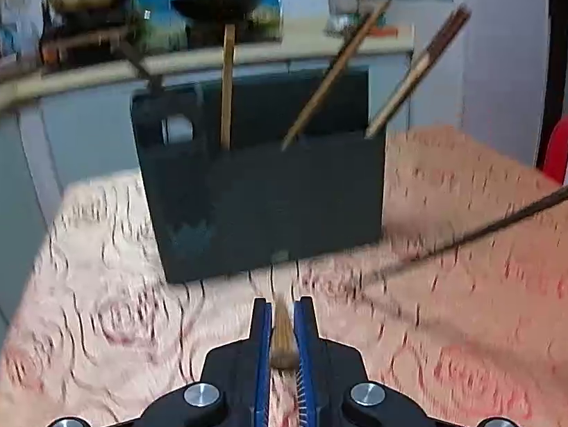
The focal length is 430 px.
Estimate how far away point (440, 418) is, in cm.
22.9
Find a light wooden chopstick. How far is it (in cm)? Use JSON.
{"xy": [364, 30], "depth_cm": 33.3}
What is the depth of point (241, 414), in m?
0.078
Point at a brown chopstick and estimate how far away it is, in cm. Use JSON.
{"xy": [460, 17], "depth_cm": 30.5}
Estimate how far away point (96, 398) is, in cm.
25.8
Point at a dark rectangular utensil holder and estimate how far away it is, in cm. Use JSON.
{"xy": [251, 206], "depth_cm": 35.5}
